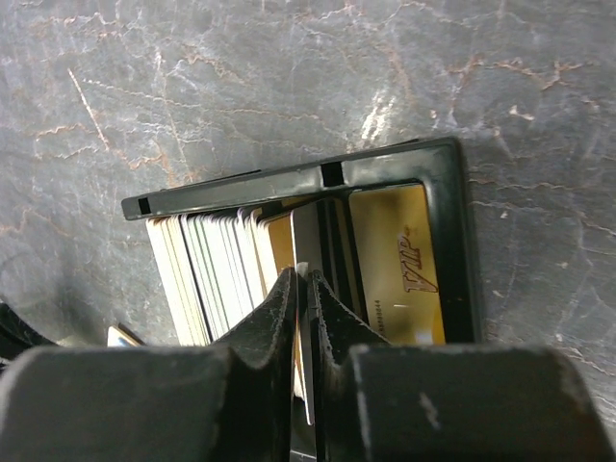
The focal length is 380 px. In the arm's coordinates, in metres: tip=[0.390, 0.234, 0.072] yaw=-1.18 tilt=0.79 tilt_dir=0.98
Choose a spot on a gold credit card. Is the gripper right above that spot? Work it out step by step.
Gold credit card: pixel (390, 216)
Where the gripper would land: (343, 249)
Gap right in the picture ≈ 0.020 m
Gap up in the picture ≈ 0.017 m
Picture right, in the arm's axes = (cos(yaw), sin(yaw)) = (cos(-1.18), sin(-1.18)) = (0.381, -0.925)
Picture up, in the arm's axes = (-sin(yaw), cos(yaw)) = (0.925, 0.381)
Move = gap right * picture right + gap up * picture up = 0.020 * (0.381, -0.925) + 0.017 * (0.925, 0.381) = (0.023, -0.012) m
Target = tip + move = (0.390, 0.234) + (0.023, -0.012) = (0.413, 0.222) m
Distance to move = sqrt(0.023^2 + (-0.012)^2) = 0.026 m
Lined up (within 0.02 m)? 0.026 >= 0.02, so no
